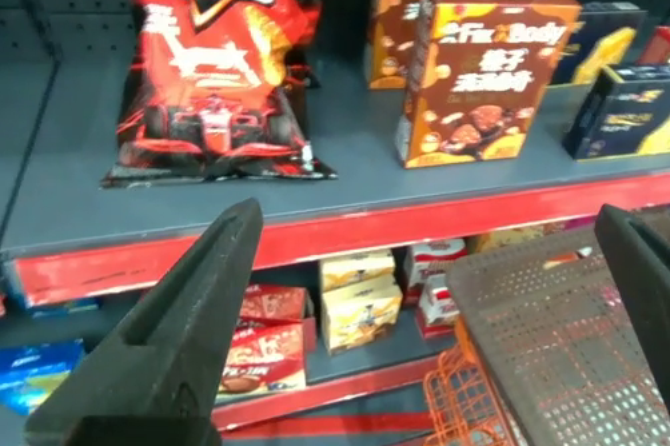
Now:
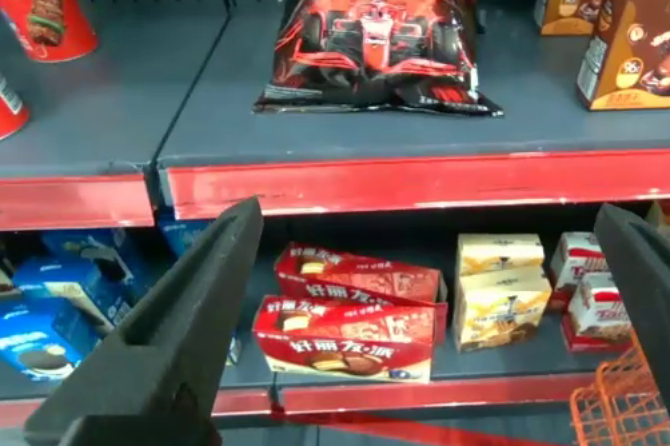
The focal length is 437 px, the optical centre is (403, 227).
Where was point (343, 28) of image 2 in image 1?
[185, 120]
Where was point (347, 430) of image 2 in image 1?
[235, 438]
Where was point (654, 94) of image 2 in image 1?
[452, 154]
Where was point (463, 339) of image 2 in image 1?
[332, 345]
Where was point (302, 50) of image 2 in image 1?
[146, 136]
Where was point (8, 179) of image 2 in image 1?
out of view
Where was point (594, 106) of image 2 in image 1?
[408, 165]
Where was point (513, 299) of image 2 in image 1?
[370, 307]
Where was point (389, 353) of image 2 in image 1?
[264, 371]
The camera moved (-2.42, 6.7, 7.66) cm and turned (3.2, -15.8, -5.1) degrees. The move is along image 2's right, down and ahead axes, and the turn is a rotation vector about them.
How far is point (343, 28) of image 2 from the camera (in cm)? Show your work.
Same point in image 1: (185, 120)
Lens distortion: small
Without the rotation = (185, 120) rotated by (-3.2, 15.8, 5.1) degrees = (330, 142)
Parallax in y = 142 − 28 = 114 px
Pixels from centre = 142 − 227 = -85 px
Depth = (focal length × move down − pixels from centre × move ahead) / parallax = (437 × 6.7 − (-85) × 7.66) / 114 = (2927.9 − (-651.1)) / 114 = 3579 / 114 = 31.4 cm
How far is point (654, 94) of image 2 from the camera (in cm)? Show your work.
Same point in image 1: (452, 154)
Lens distortion: small
Without the rotation = (452, 154) rotated by (-3.2, 15.8, 5.1) degrees = (586, 185)
Parallax in y = 185 − 94 = 91 px
Pixels from centre = 185 − 227 = -42 px
Depth = (focal length × move down − pixels from centre × move ahead) / parallax = (437 × 6.7 − (-42) × 7.66) / 91 = (2927.9 − (-321.72)) / 91 = 3249.62 / 91 = 35.7 cm
